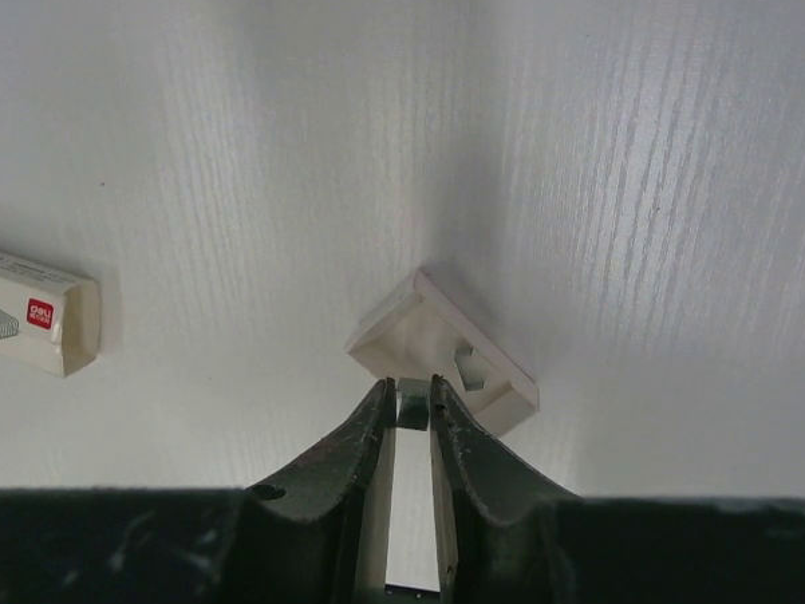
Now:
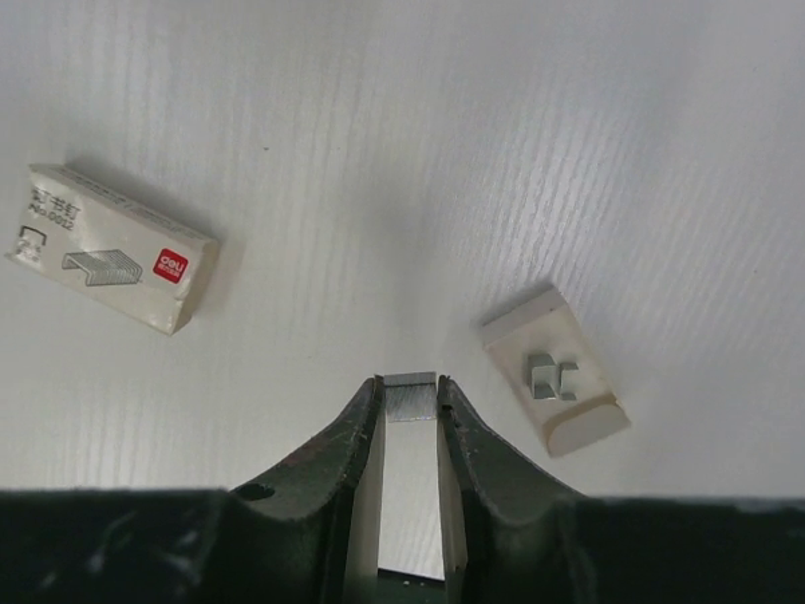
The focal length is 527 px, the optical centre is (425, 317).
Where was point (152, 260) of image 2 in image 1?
[23, 311]
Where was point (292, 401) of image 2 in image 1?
[209, 421]
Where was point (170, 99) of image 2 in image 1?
[8, 155]
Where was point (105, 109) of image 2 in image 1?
out of view
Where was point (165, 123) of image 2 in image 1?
[13, 178]
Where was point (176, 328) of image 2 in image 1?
[68, 370]
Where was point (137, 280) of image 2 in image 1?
[17, 331]
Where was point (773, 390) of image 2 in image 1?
[725, 351]
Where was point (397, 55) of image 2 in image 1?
[185, 60]
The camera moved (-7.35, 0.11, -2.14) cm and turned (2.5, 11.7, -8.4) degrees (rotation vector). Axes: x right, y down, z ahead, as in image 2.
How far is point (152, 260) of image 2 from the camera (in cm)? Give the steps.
Match in image 1: (23, 311)
Lens distortion: small
Corrected for the turn = (23, 311) rotated by (-2.5, -11.7, 8.4) degrees = (-175, 255)
Shift in x = -175 − 152 = -327 px
Pixels from centre = -175 − 425 = -600 px
Depth = (focal length × move right − pixels from centre × move ahead) ÷ shift = (527 × (-7.35) − (-600) × (-2.14)) ÷ (-327) = (-3873.45 − 1284) ÷ (-327) = -5157.45 ÷ (-327) = 15.8 cm
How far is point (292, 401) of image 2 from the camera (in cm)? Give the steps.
Match in image 1: (209, 421)
Lens distortion: small
Corrected for the turn = (209, 421) rotated by (-2.5, -11.7, 8.4) degrees = (50, 413)
Shift in x = 50 − 292 = -242 px
Pixels from centre = 50 − 425 = -375 px
Depth = (focal length × move right − pixels from centre × move ahead) ÷ shift = (527 × (-7.35) − (-375) × (-2.14)) ÷ (-242) = (-3873.45 − 802.5) ÷ (-242) = -4675.95 ÷ (-242) = 19.3 cm
